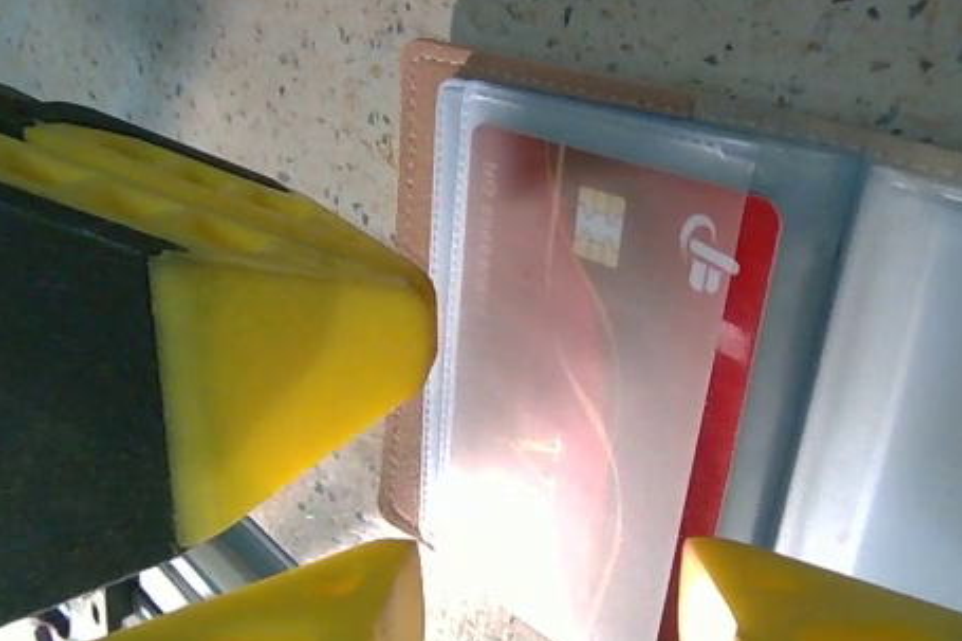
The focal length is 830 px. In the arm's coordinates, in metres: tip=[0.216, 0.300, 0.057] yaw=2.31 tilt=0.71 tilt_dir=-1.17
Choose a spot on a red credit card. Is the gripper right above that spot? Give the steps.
Red credit card: pixel (599, 394)
Where the gripper would land: (703, 466)
Offset right in the picture ≈ -0.019 m
Offset up in the picture ≈ 0.006 m
Picture right, in the arm's axes = (cos(yaw), sin(yaw)) = (cos(2.31), sin(2.31)) = (-0.674, 0.739)
Picture up, in the arm's axes = (-sin(yaw), cos(yaw)) = (-0.739, -0.674)
Move = offset right × picture right + offset up × picture up = -0.019 × (-0.674, 0.739) + 0.006 × (-0.739, -0.674) = (0.008, -0.018) m
Target = tip + move = (0.216, 0.300) + (0.008, -0.018) = (0.224, 0.282) m
Length of the move = √(0.008² + (-0.018)²) = 0.01970 m
Lined up (within 0.02 m)? 0.01970 < 0.02, so yes
